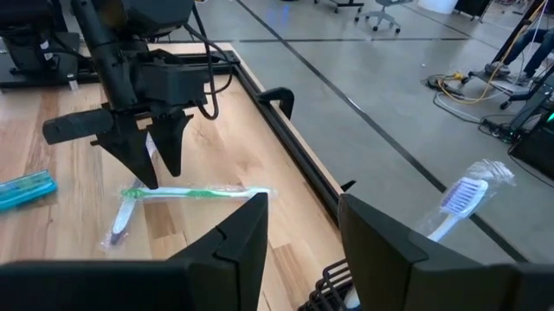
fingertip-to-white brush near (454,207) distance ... 13cm
